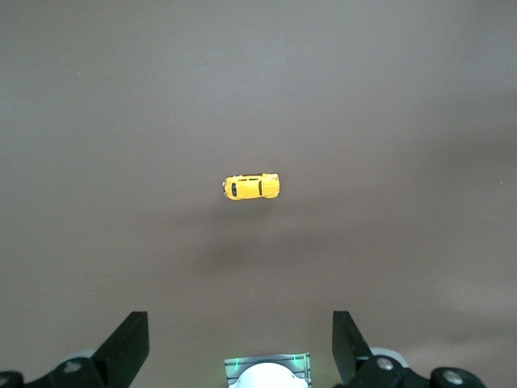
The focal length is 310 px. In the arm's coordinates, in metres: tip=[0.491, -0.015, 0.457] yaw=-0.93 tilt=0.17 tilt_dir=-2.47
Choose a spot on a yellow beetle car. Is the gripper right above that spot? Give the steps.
Yellow beetle car: pixel (239, 187)
Spot straight below the gripper: (254, 168)
Error right in the picture ≈ -0.029 m
Error up in the picture ≈ -0.030 m
Picture right, in the arm's axes = (cos(yaw), sin(yaw)) = (cos(-0.93), sin(-0.93)) = (0.598, -0.802)
Picture up, in the arm's axes = (-sin(yaw), cos(yaw)) = (0.802, 0.598)
Move = error right × picture right + error up × picture up = -0.029 × (0.598, -0.802) + (-0.030) × (0.802, 0.598) = (-0.041, 0.005) m
Goal = tip + move = (0.491, -0.015) + (-0.041, 0.005) = (0.450, -0.010) m
Distance to move = √((-0.041)² + 0.005²) = 0.041 m
Lined up (within 0.02 m)? 0.041 ≥ 0.02, so no
